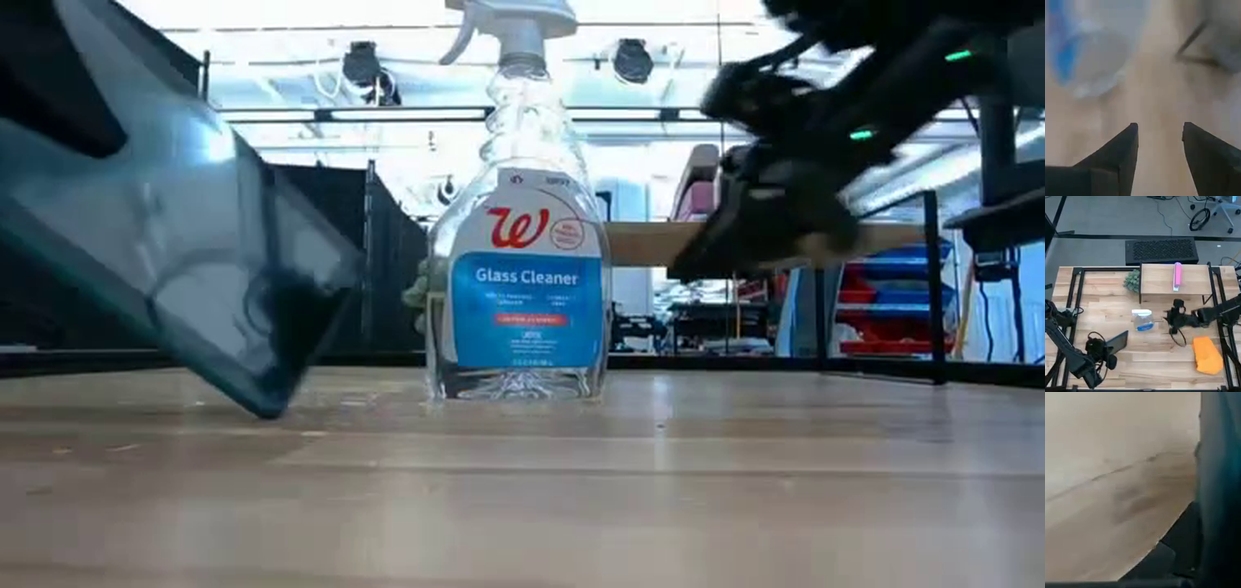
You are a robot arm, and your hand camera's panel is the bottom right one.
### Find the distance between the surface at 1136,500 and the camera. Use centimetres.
It's 21.9 cm away.

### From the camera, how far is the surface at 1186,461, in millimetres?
It's roughly 232 mm from the lens.

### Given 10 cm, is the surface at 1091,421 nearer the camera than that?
No.

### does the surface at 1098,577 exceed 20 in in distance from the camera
No.

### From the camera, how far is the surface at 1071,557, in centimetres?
I'd estimate 20.5 cm.

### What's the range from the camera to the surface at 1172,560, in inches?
The surface at 1172,560 sits about 2.6 in away.

